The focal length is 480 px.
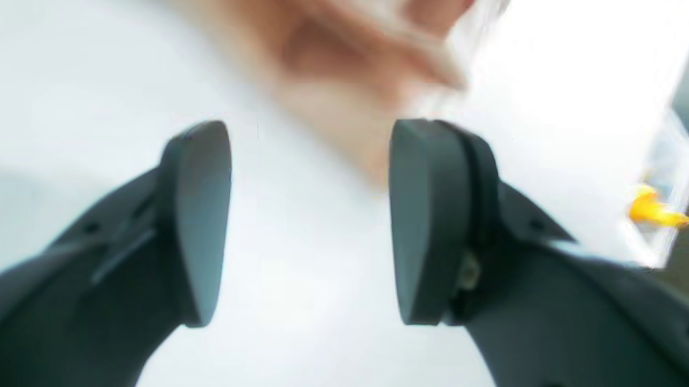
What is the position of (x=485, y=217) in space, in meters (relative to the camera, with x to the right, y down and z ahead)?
(0.024, 0.004, 0.086)

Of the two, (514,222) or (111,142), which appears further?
(111,142)

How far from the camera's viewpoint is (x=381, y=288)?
0.683 feet

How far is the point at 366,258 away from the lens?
0.675 feet

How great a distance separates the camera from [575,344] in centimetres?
6.9

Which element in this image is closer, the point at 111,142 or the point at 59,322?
the point at 59,322

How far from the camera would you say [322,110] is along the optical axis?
0.671 feet

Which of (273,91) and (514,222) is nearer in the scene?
(514,222)

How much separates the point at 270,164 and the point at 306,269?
0.142 feet

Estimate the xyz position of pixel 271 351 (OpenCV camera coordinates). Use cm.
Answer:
(-2.7, 5.7, 17.6)

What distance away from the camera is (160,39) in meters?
0.17

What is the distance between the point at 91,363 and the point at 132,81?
0.383ft

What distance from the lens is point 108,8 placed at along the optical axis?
0.525ft

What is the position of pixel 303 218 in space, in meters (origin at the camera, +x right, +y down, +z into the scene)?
(-0.016, 0.010, 0.191)

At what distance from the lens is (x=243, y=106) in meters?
0.18

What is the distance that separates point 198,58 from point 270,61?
0.03m

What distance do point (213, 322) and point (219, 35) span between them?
108 millimetres

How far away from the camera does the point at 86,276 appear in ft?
0.22

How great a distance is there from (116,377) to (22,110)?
10.5 cm

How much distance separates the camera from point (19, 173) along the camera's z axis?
0.455 feet

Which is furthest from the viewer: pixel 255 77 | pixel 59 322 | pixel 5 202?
pixel 255 77

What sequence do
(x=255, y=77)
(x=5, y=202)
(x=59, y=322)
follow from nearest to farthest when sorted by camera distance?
(x=59, y=322)
(x=5, y=202)
(x=255, y=77)

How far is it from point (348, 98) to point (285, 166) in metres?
0.04
